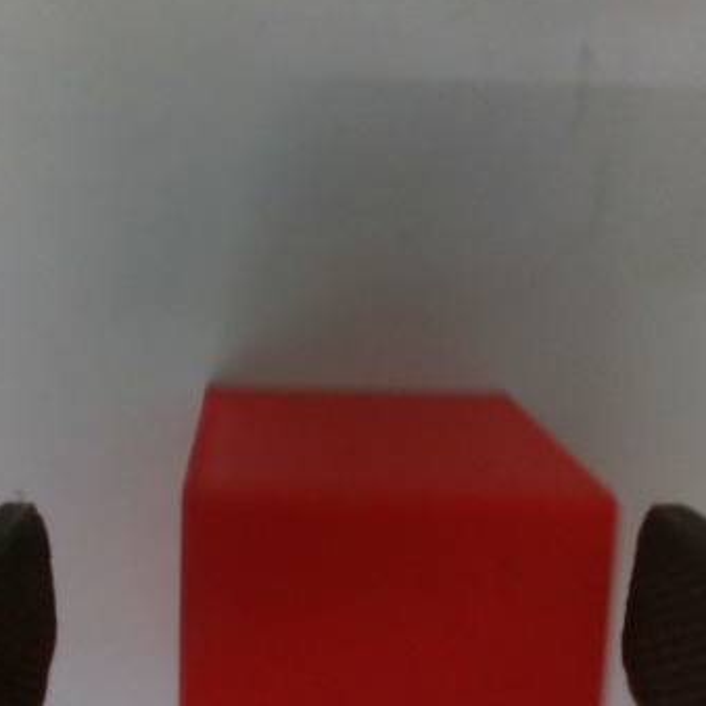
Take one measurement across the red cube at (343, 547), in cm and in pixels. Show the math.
Real size ≈ 5.4 cm
Endpoints: (182, 545), (612, 553)
Size in pixels = √((612 - 182)² + (553 - 545)²) = 430 px
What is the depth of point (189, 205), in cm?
14.4
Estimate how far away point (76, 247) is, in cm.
14.4
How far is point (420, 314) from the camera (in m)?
0.147
